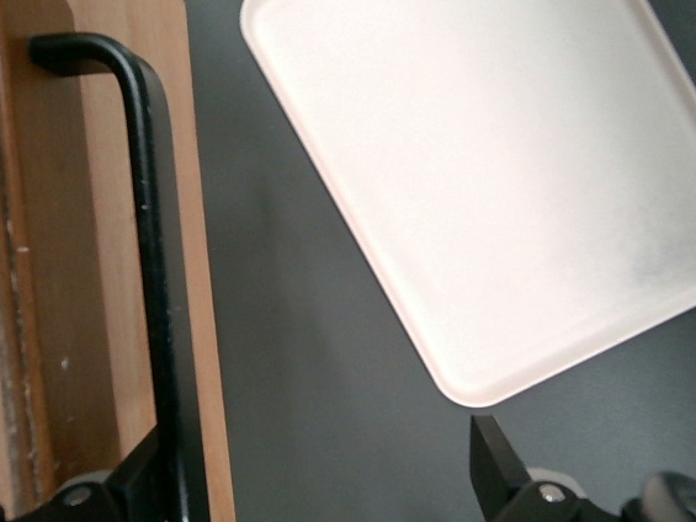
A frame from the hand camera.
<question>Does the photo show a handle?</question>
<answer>Yep.</answer>
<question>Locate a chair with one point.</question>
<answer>Not visible.</answer>
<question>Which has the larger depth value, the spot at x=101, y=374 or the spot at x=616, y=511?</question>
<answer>spot at x=616, y=511</answer>
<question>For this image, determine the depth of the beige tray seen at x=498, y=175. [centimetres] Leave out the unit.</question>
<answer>37.1</answer>
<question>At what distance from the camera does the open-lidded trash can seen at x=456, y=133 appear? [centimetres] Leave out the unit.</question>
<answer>Not in view.</answer>
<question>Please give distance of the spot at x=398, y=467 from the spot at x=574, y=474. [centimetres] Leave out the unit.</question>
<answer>14.4</answer>
